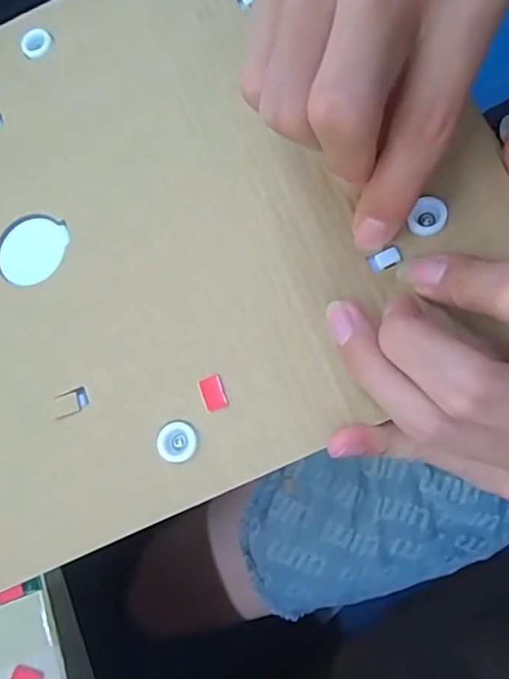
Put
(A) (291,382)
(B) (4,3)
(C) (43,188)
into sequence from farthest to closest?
(B) (4,3)
(C) (43,188)
(A) (291,382)

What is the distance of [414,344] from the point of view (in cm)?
14.3

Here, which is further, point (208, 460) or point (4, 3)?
point (4, 3)

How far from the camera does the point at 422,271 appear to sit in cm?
17.2

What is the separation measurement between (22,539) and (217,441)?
0.234 ft

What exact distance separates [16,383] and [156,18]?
0.154 m

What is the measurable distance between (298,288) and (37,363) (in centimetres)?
9.7

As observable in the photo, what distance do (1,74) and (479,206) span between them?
7.96 inches

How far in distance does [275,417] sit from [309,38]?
0.107 meters

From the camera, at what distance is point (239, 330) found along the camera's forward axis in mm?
185

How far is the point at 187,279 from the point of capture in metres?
0.195

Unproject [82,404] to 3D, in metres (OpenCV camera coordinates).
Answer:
(-0.058, 0.022, 0.194)

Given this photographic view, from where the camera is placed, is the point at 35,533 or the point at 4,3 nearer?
the point at 35,533

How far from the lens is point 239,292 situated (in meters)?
0.189

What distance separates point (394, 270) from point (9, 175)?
15.7cm

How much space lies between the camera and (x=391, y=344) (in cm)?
14.9

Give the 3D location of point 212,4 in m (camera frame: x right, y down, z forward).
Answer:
(-0.016, -0.134, 0.225)

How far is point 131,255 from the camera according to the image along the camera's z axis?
0.670ft

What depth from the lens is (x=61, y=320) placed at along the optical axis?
20.4cm

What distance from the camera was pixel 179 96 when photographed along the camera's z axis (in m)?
0.217

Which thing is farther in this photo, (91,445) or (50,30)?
(50,30)

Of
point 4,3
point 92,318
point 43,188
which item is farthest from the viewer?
point 4,3

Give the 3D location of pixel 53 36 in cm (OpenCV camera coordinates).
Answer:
(-8.3, -12.7, 24.0)
